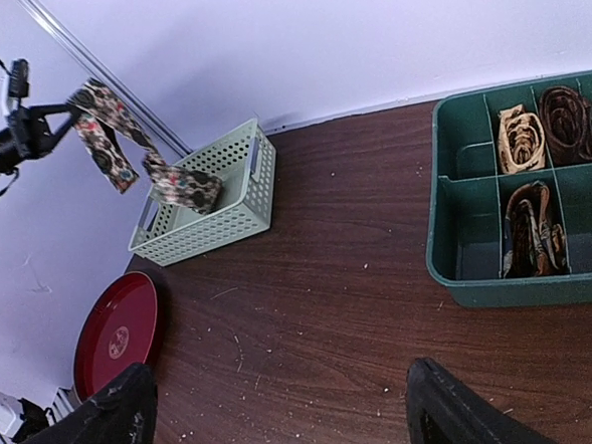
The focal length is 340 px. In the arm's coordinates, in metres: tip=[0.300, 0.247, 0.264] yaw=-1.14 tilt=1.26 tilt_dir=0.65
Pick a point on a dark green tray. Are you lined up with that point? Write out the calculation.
Dark green tray: at (469, 192)
Spot straight below the gripper: (438, 424)
Gap right in the image: about 0.100 m
Gap up in the image: about 0.198 m
Image right, in the arm's axes = (cos(yaw), sin(yaw)) = (cos(-1.14), sin(-1.14)) = (0.418, -0.909)
Image up, in the arm's axes = (-sin(yaw), cos(yaw)) = (0.909, 0.418)
Move = gap right * image right + gap up * image up = 0.100 * (0.418, -0.909) + 0.198 * (0.909, 0.418) = (0.222, -0.008) m
Goal = tip + move = (0.300, 0.247) + (0.222, -0.008) = (0.522, 0.239) m
Length of the move = sqrt(0.222^2 + (-0.008)^2) = 0.222 m
Lined up (within 0.02 m)? 0.222 >= 0.02, so no
